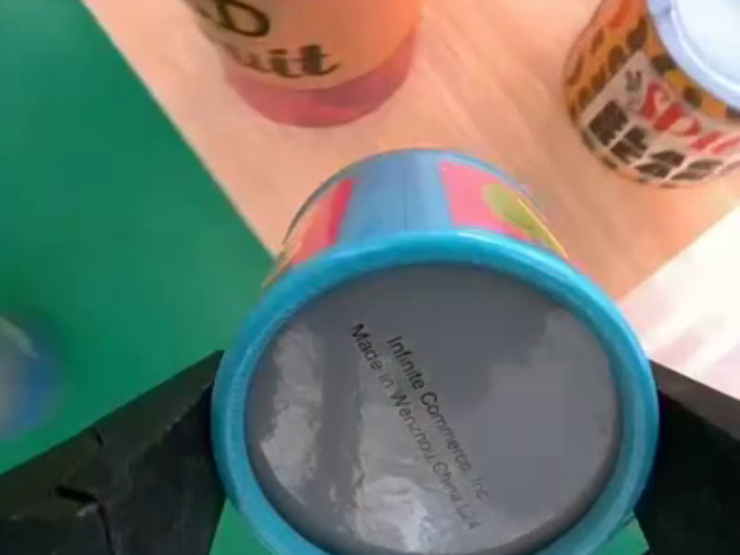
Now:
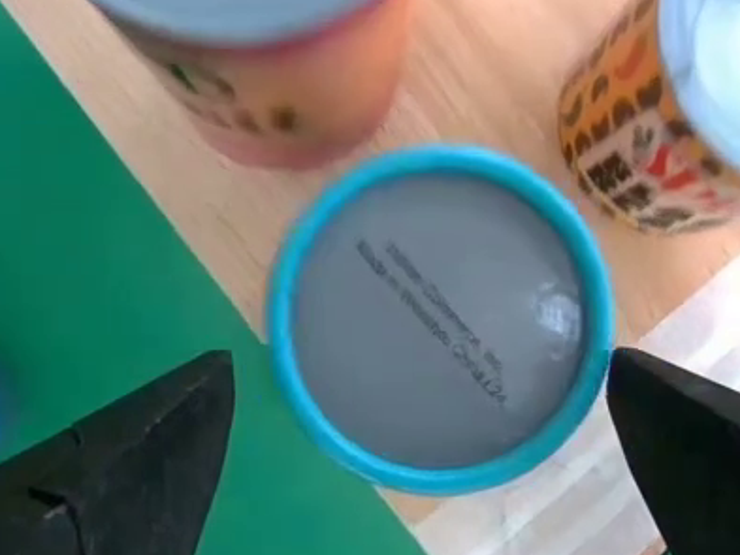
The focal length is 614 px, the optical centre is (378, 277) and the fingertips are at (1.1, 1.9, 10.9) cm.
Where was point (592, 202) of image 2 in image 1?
[595, 157]
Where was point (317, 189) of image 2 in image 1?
[343, 142]
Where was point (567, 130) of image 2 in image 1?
[571, 89]
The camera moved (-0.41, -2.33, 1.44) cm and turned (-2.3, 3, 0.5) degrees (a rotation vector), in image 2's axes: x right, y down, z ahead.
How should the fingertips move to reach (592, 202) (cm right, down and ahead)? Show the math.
Same point in image 1: (595, 157)
Lens distortion: small
With the camera's turn undone = (595, 157) rotated by (2.3, -3, -0.5) degrees = (560, 132)
Parallax in y = 132 − 202 = -70 px
Pixels from centre = 132 − 277 = -145 px
Depth = (focal length × move down − pixels from centre × move ahead) ÷ parallax = (614 × (-2.33) − (-145) × 1.44) ÷ (-70) = (-1430.62 − (-208.8)) ÷ (-70) = -1221.82 ÷ (-70) = 17.5 cm
Right of the camera = (x − centre x) × depth ÷ focal length = (592 − 378) × 17.5 ÷ 614 = 6.1 cm
Down from the camera = (y − centre y) × depth ÷ focal length = (202 − 277) × 17.5 ÷ 614 = -2.1 cm
From the fingertips = (right, down, depth) − fingertips = (6.1, -2.1, 17.5) − (1.1, 1.9, 10.9) = (5.0, -4.0, 6.6) cm
Between the fingers? no
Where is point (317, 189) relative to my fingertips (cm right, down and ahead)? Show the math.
Same point in image 1: (343, 142)
Lens distortion: small
With the camera's turn undone = (343, 142) rotated by (2.3, -3, -0.5) degrees = (309, 116)
Parallax in y = 116 − 189 = -73 px
Pixels from centre = 116 − 277 = -161 px
Depth = (focal length × move down − pixels from centre × move ahead) ÷ parallax = (614 × (-2.33) − (-161) × 1.44) ÷ (-73) = (-1430.62 − (-231.84)) ÷ (-73) = -1198.78 ÷ (-73) = 16.4 cm
Right of the camera = (x − centre x) × depth ÷ focal length = (317 − 378) × 16.4 ÷ 614 = -1.6 cm
Down from the camera = (y − centre y) × depth ÷ focal length = (189 − 277) × 16.4 ÷ 614 = -2.4 cm
From the fingertips = (right, down, depth) − fingertips = (-1.6, -2.4, 16.4) − (1.1, 1.9, 10.9) = (-2.7, -4.3, 5.5) cm
Between the fingers? no
